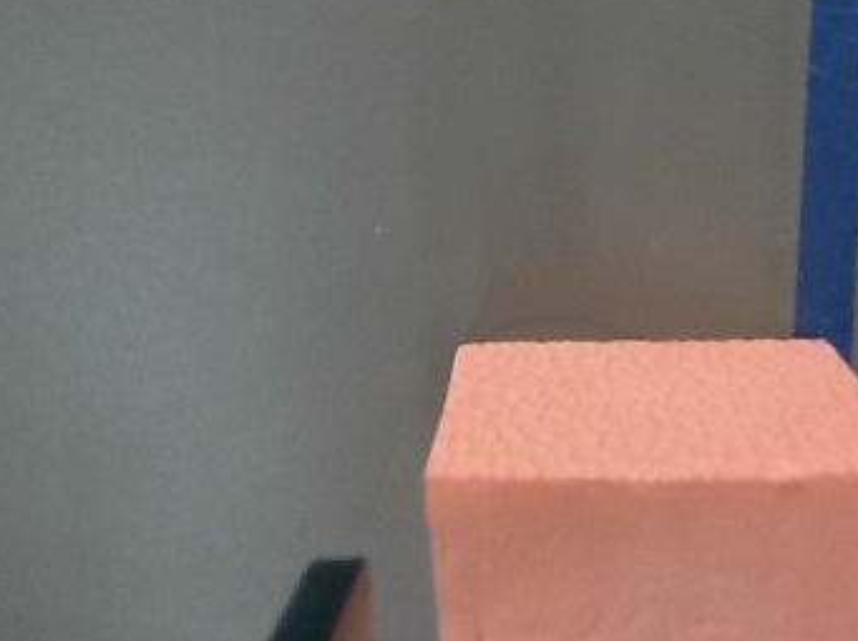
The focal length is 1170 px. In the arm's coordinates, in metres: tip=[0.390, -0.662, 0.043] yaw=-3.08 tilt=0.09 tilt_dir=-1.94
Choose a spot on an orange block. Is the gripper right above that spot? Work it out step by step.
Orange block: at (680, 529)
Where the gripper would land: (685, 586)
Offset right in the image ≈ -0.002 m
Offset up in the image ≈ 0.014 m
Image right, in the arm's axes = (cos(yaw), sin(yaw)) = (cos(-3.08), sin(-3.08)) = (-0.998, -0.062)
Image up, in the arm's axes = (-sin(yaw), cos(yaw)) = (0.062, -0.998)
Move = offset right × image right + offset up × image up = -0.002 × (-0.998, -0.062) + 0.014 × (0.062, -0.998) = (0.003, -0.014) m
Goal = tip + move = (0.390, -0.662) + (0.003, -0.014) = (0.393, -0.676) m
Distance to move = √(0.003² + (-0.014)²) = 0.014 m
Lined up (within 0.02 m)? 0.014 < 0.02, so yes
